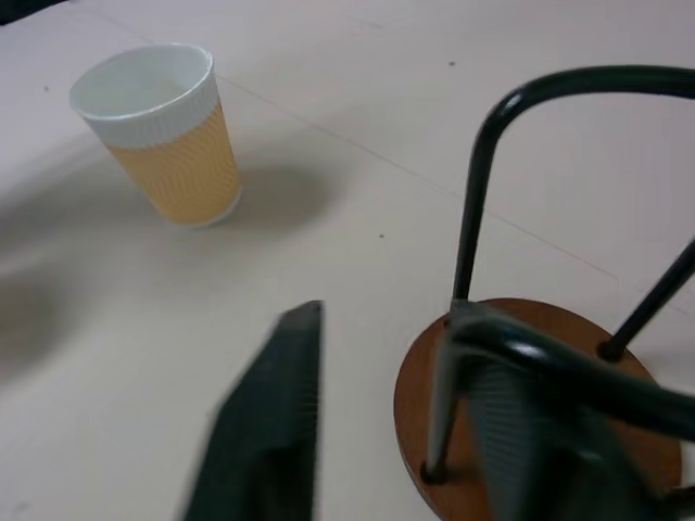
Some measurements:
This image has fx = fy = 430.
**Question:** What is the true length of the paper cup, not its size in pixels in centimetres? Return JSON.
**Answer:** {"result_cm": 9.8}

**Question:** The paper cup: how wide in centimetres? Return JSON.
**Answer:** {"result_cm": 6.1}

**Question:** The paper cup is how far from the camera in centimetres? Return JSON.
**Answer:** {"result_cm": 22.9}

